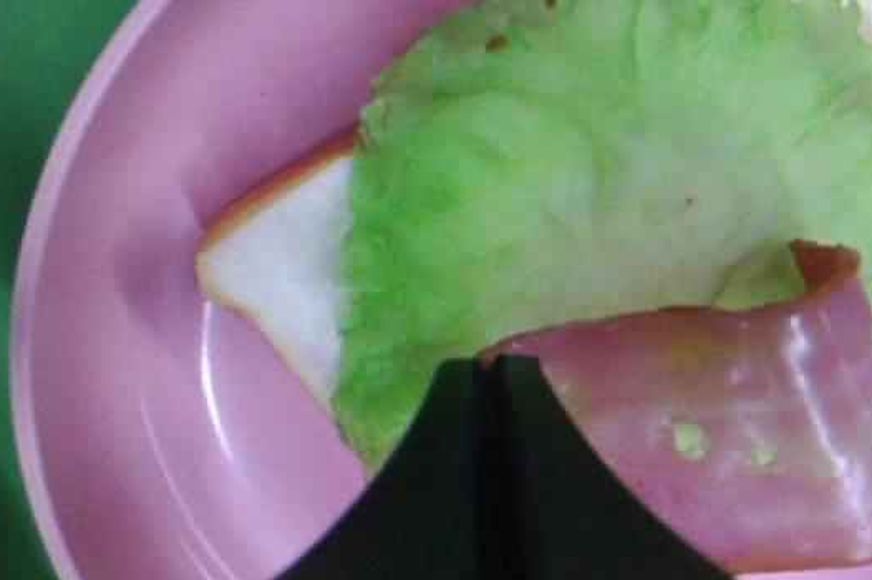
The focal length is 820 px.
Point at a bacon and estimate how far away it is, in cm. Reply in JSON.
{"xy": [760, 428], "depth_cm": 12.4}
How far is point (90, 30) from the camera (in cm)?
15.5
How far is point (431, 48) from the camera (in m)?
0.135
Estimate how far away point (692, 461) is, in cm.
12.5
